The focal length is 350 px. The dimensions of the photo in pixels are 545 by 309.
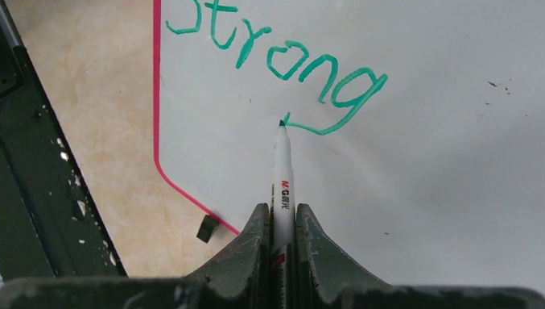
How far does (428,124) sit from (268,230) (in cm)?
10.8

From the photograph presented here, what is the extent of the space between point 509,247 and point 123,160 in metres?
0.359

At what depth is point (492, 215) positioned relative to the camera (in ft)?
0.564

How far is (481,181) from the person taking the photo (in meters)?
0.167

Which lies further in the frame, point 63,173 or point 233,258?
point 63,173

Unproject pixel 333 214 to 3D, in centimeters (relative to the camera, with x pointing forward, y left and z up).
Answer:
(24.3, -4.4, -4.2)

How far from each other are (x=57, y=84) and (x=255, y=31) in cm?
31.3

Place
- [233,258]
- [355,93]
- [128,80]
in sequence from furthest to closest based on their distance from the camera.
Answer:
[128,80], [355,93], [233,258]

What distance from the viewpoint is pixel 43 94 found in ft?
1.360

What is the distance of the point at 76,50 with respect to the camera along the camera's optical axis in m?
0.414

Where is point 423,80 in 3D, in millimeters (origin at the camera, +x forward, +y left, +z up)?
(162, -72, 35)

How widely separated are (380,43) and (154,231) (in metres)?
0.301

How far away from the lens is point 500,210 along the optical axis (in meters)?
0.168

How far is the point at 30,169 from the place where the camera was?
0.398m

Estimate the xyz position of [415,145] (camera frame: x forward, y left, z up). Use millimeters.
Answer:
(180, -76, 5)

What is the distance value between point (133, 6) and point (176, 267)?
0.969 ft

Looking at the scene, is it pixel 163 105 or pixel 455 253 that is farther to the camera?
pixel 163 105

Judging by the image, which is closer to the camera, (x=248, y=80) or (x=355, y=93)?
(x=355, y=93)

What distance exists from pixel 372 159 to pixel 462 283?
3.80 inches

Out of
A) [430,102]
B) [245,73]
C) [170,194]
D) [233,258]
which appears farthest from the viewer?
[170,194]

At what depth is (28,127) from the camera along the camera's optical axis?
0.407m

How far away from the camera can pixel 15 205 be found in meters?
0.392

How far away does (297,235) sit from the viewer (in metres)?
0.106
